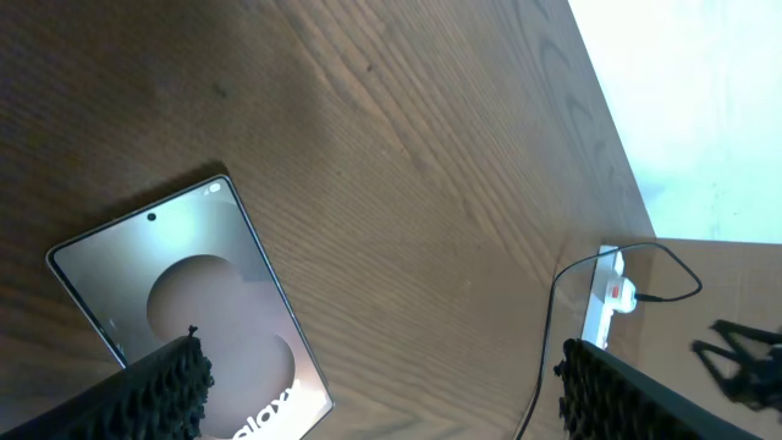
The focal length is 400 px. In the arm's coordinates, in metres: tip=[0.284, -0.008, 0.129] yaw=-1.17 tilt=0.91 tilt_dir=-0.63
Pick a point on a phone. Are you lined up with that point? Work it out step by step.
Phone: pixel (166, 270)
Spot straight below the gripper: (184, 285)
Gap right in the picture ≈ -0.008 m
Gap up in the picture ≈ 0.008 m
Picture right, in the arm's axes = (cos(yaw), sin(yaw)) = (cos(-1.17), sin(-1.17)) = (0.390, -0.921)
Picture up, in the arm's axes = (-sin(yaw), cos(yaw)) = (0.921, 0.390)
Move = gap right * picture right + gap up * picture up = -0.008 * (0.390, -0.921) + 0.008 * (0.921, 0.390) = (0.004, 0.010) m
Goal = tip + move = (0.284, -0.008) + (0.004, 0.010) = (0.288, 0.002) m
Length of the move = sqrt(0.004^2 + 0.010^2) = 0.011 m
Lined up (within 0.02 m)? 0.011 < 0.02, so yes
